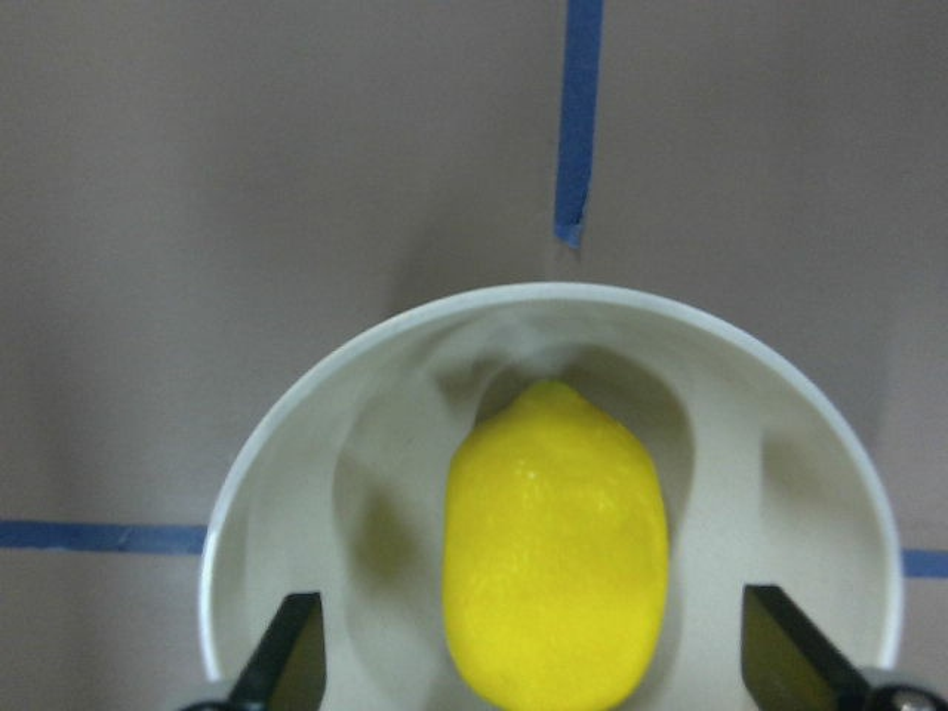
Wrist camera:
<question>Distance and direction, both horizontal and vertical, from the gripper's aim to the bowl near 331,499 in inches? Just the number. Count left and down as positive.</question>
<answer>2.1, -0.6</answer>
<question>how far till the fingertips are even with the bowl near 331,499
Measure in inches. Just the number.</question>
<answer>1.2</answer>
